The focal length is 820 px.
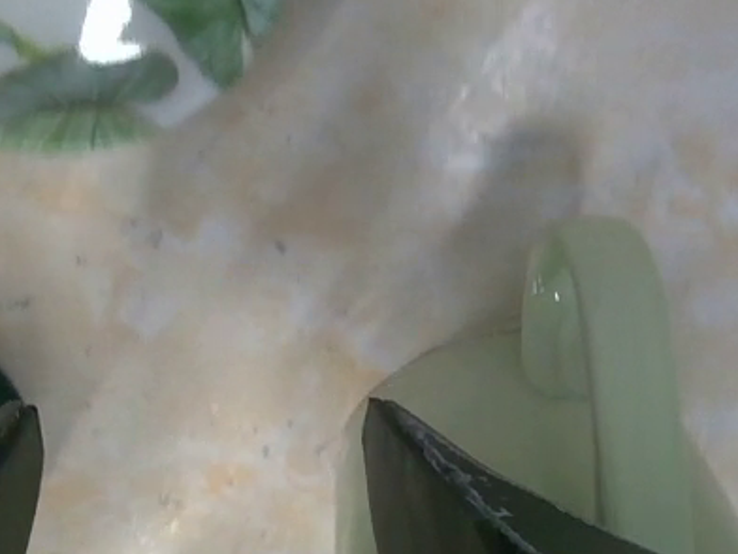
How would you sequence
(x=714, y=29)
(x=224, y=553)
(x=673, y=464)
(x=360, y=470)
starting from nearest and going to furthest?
(x=673, y=464)
(x=714, y=29)
(x=360, y=470)
(x=224, y=553)

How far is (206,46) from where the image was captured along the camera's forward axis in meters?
0.148

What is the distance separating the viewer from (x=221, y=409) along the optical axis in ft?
0.676

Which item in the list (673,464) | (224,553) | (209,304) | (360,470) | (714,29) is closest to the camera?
(673,464)

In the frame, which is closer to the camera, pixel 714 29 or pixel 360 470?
pixel 714 29

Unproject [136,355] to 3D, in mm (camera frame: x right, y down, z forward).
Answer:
(-58, 19, 197)

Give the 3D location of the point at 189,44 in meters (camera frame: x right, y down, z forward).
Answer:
(-0.034, -0.044, 0.152)

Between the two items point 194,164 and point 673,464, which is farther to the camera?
point 194,164

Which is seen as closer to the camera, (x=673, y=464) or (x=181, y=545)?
(x=673, y=464)

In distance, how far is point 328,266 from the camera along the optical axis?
0.613ft

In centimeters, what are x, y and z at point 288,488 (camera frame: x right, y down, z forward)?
(-2.2, 5.8, 22.0)

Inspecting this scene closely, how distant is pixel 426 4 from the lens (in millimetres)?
160

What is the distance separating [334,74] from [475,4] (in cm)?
2.9

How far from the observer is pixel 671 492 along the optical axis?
0.133 meters

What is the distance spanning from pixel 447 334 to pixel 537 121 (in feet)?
0.175

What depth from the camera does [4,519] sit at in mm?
114

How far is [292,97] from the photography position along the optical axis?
16.7cm

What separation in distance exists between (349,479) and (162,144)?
100 millimetres

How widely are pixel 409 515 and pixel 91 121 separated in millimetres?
92

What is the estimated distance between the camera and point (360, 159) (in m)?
0.175

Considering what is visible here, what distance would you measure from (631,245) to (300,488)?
0.105 meters

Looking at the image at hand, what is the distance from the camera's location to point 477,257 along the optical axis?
18.8 centimetres
